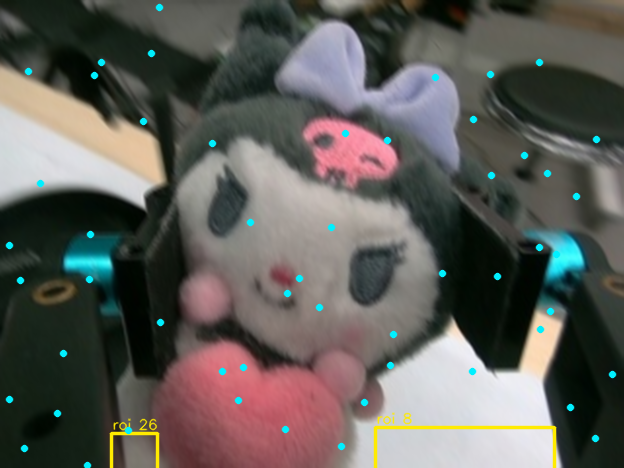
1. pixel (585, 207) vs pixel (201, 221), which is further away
Pixel (585, 207).
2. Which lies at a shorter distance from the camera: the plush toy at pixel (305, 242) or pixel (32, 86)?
The plush toy at pixel (305, 242).
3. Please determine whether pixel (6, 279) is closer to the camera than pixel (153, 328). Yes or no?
No.
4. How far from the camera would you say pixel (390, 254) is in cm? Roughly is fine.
9cm.
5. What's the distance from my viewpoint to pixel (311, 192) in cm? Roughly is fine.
8cm.
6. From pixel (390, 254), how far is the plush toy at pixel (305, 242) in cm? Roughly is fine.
2cm.
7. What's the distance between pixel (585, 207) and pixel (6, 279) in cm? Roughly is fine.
165cm.
